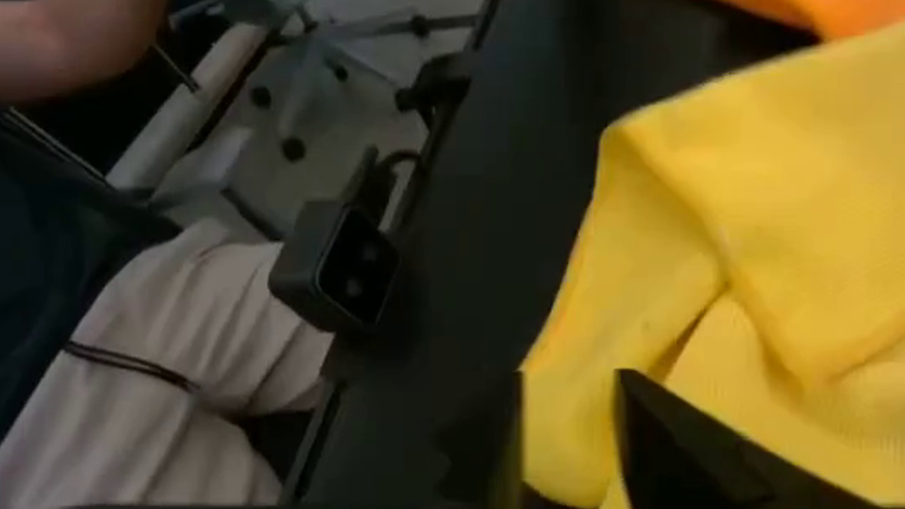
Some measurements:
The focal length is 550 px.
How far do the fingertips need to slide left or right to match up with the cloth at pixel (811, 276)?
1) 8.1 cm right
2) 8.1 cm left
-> 1
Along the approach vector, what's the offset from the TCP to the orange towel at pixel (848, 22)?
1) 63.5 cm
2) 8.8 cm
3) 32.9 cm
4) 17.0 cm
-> 4
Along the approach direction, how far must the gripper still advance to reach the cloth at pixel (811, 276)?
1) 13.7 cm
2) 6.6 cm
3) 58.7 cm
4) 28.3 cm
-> 2
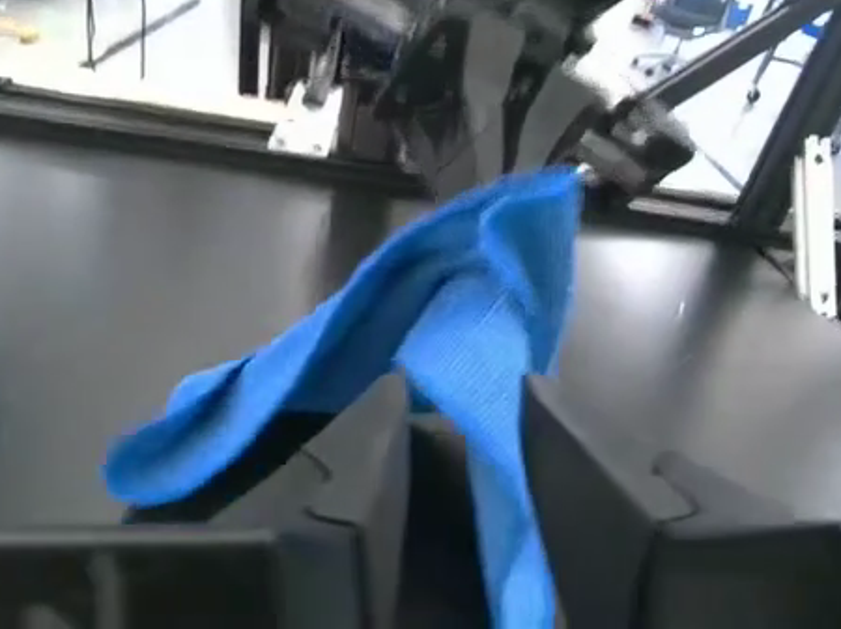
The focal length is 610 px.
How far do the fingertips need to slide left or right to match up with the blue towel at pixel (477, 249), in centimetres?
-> 0.8 cm right
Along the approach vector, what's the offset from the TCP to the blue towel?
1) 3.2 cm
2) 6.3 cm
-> 2
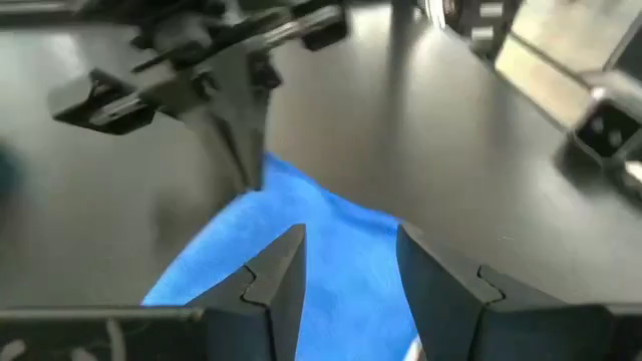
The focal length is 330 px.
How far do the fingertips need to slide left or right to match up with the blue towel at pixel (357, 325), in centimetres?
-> 0.9 cm right
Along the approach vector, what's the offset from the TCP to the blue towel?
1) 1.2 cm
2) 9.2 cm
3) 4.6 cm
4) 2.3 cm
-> 3
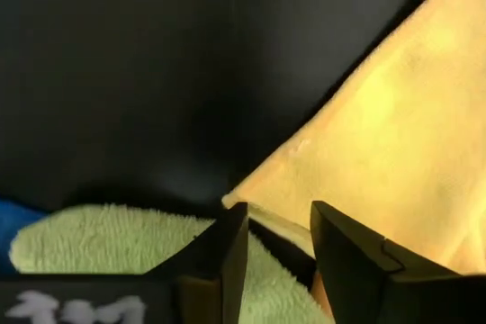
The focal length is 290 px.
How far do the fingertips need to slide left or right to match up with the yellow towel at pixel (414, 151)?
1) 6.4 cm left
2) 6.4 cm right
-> 2
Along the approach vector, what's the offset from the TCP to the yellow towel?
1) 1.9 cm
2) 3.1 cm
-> 2
